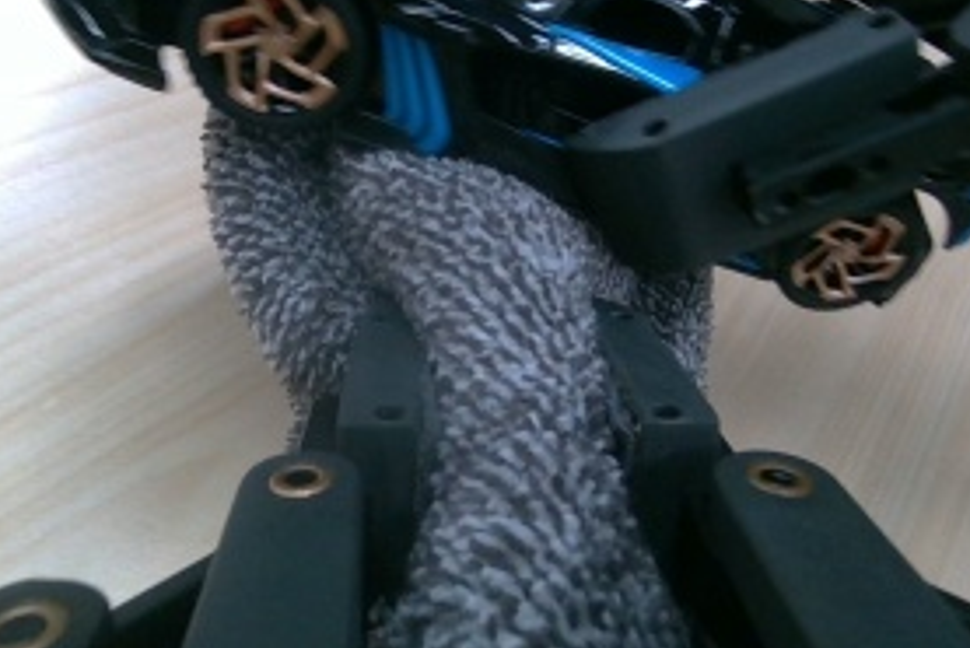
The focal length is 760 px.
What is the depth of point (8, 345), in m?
0.15
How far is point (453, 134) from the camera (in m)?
0.09
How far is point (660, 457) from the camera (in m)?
0.07
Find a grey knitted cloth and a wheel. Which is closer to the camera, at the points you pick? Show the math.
Grey knitted cloth: at (530, 635), depth ~ 5.4 cm
Wheel: at (271, 26), depth ~ 9.0 cm
Comparison: 5.4 < 9.0
Closer: grey knitted cloth
